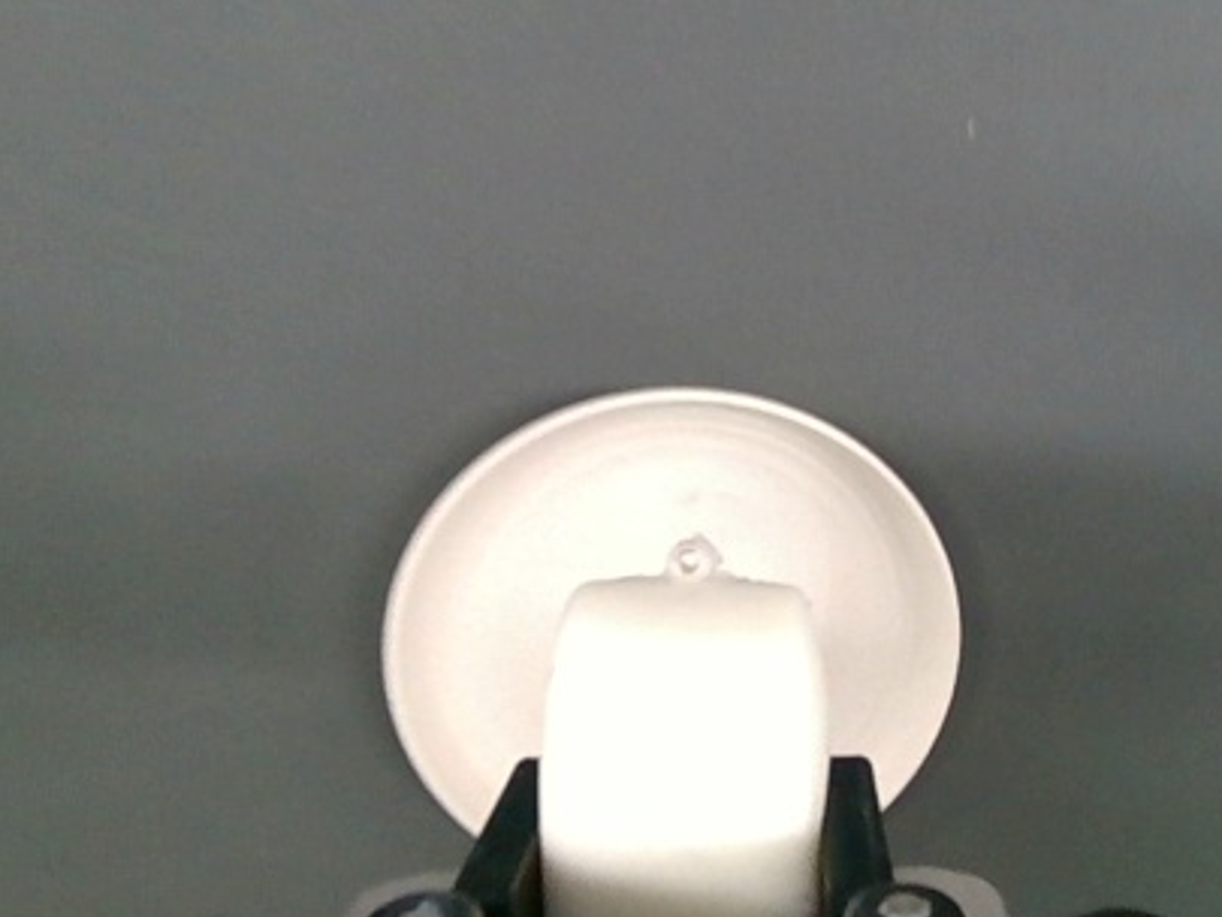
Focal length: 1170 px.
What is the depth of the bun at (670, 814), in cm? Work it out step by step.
Physical size ≈ 3.3 cm
Opposite edges: (538, 814), (822, 814)
Apparent size = 822 - 538 = 284 px
Depth = focal length * physical size / apparent size = 1170 * 3.3 / 284 = 13.6 cm
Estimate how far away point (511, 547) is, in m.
0.403
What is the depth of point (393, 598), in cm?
38.9
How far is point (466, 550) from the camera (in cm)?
39.7
